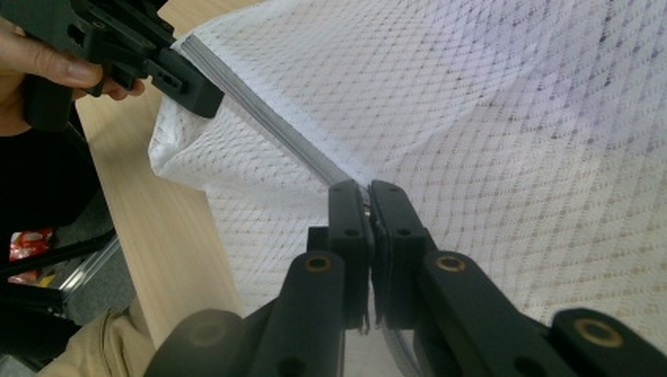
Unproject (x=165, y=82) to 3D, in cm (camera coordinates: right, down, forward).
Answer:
(-8.3, -5.2, 16.8)

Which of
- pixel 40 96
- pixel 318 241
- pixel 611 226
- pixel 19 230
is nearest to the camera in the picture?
pixel 318 241

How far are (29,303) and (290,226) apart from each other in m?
1.487

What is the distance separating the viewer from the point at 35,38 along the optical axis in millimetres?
159

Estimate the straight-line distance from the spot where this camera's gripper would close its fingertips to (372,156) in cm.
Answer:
5.7

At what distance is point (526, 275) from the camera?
0.133 m

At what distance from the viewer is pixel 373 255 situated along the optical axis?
3.26 inches

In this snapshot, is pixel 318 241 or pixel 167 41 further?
pixel 167 41

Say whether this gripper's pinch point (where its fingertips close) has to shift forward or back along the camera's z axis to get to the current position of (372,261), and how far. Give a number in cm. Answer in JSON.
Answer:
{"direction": "back", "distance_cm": 2.9}

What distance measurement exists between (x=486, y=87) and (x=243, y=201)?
0.142 meters

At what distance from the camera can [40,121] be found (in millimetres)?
202

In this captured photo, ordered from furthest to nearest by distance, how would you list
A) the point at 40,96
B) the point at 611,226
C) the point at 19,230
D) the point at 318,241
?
the point at 19,230, the point at 40,96, the point at 611,226, the point at 318,241

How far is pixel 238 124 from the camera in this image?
0.174 metres

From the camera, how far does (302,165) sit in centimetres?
15.9

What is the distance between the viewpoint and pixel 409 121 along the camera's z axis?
175mm

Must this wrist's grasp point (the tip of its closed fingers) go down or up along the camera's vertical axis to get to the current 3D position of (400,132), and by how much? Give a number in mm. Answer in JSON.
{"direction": "up", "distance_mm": 34}

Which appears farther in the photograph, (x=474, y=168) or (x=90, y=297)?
(x=90, y=297)

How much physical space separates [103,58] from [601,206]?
229 millimetres

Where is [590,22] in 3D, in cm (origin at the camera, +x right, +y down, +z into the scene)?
(11.3, -7.2, 14.8)

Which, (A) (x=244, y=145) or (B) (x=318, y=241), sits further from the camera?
(A) (x=244, y=145)

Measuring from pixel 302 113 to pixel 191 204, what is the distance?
4.51 inches

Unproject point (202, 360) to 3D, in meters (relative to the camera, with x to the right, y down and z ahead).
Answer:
(-0.019, 0.025, 0.049)

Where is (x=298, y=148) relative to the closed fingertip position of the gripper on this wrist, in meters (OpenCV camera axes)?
(-0.024, -0.024, 0.038)

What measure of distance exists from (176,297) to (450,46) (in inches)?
8.53

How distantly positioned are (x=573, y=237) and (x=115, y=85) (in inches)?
10.19

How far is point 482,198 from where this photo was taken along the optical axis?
0.157m

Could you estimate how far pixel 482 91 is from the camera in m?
0.179
